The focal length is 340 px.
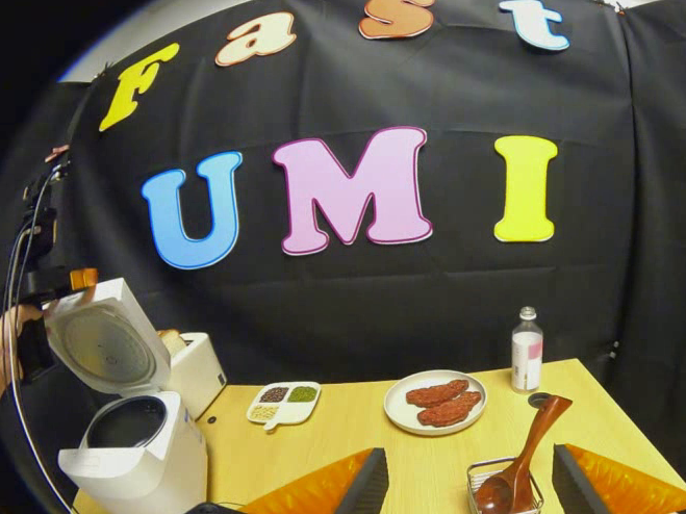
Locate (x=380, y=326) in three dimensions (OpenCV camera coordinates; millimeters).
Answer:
(89, 192, 802)

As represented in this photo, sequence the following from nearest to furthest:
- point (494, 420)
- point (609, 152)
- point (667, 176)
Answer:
point (494, 420) → point (667, 176) → point (609, 152)

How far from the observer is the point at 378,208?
2.503 ft

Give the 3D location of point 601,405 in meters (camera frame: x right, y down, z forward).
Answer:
(0.442, 0.300, 0.402)

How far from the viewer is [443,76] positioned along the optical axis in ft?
2.33

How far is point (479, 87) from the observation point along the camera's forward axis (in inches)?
27.46

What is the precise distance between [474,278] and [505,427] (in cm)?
41.2

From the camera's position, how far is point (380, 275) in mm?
784

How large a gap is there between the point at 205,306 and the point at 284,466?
0.55 metres

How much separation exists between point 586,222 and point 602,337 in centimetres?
39.7

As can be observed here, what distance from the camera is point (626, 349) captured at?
66.2 cm

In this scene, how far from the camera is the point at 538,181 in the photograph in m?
0.70

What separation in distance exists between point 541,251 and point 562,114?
0.44m

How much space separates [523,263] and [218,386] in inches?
33.78

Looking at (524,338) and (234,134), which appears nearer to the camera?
(524,338)

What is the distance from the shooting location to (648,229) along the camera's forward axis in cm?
60.2

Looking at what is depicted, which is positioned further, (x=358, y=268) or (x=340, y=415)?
(x=358, y=268)

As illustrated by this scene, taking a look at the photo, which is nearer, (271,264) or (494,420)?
(494,420)

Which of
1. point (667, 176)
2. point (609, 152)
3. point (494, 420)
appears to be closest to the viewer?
point (494, 420)

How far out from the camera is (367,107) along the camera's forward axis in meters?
0.74

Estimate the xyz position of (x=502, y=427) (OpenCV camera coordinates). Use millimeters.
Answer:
(251, 328, 445)

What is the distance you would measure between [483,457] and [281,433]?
0.39 metres

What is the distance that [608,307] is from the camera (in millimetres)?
699
